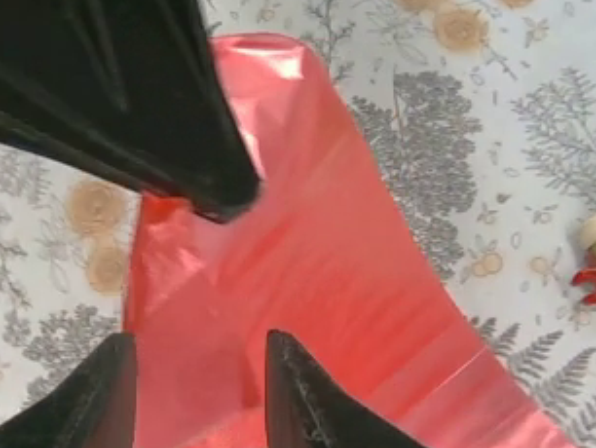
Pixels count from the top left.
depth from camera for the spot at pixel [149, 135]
I'd say 6.2 inches.
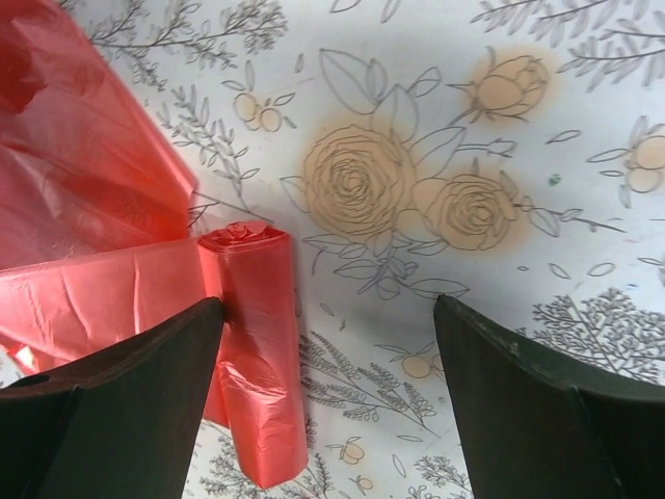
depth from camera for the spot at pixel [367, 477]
I'd say 7.8 inches.
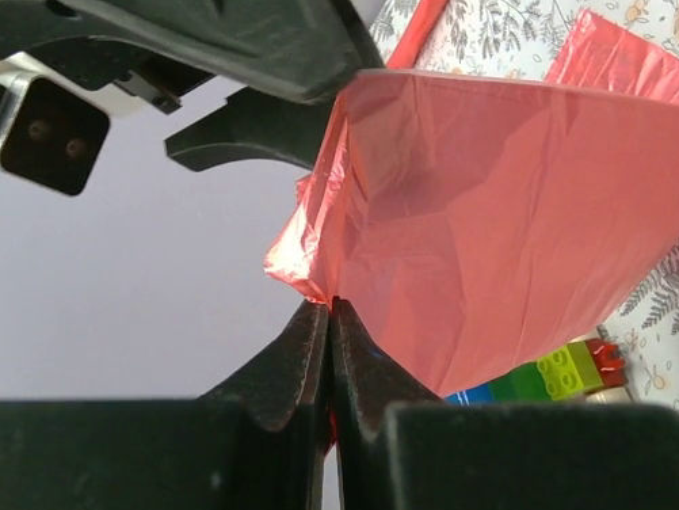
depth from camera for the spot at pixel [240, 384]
I'd say 3.3 inches.
